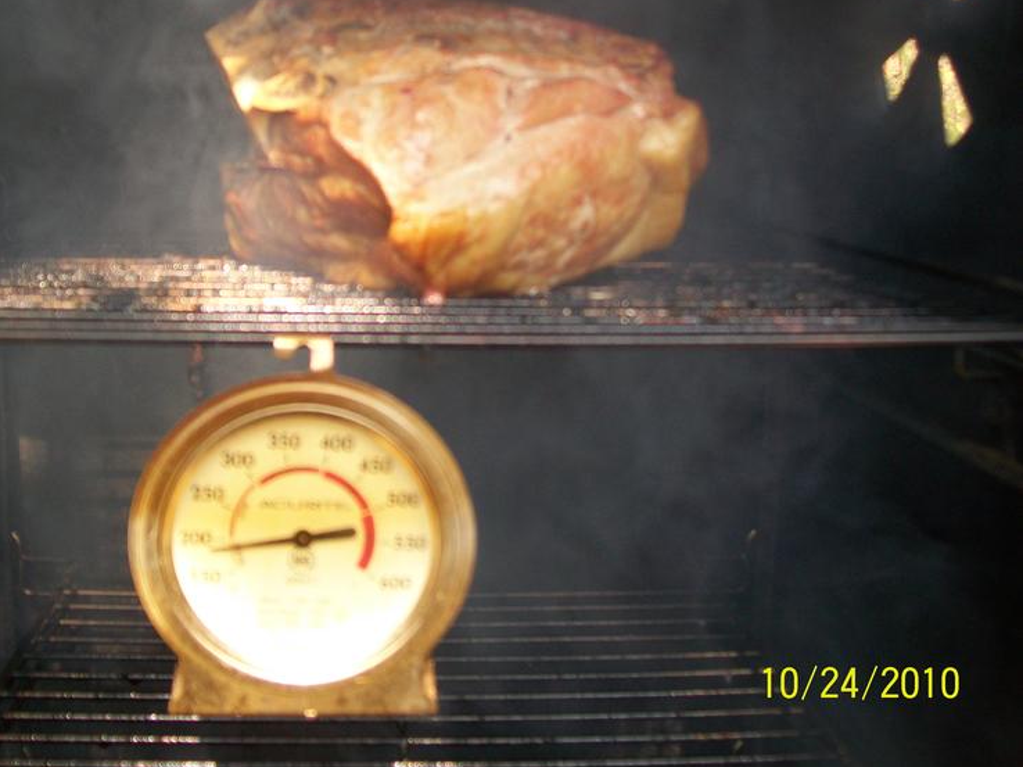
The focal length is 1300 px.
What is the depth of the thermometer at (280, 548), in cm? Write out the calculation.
Edges: (294, 335), (294, 717)
Real span ≈ 10.4 cm
Apparent span = 717 - 335 = 382 px
Depth = focal length · real span / apparent span = 1300 · 10.4 / 382 = 35.4 cm
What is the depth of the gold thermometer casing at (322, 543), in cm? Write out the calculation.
Edges: (126, 543), (477, 543)
Real span ≈ 9.6 cm
Apparent span = 477 - 126 = 351 px
Depth = focal length · real span / apparent span = 1300 · 9.6 / 351 = 35.6 cm
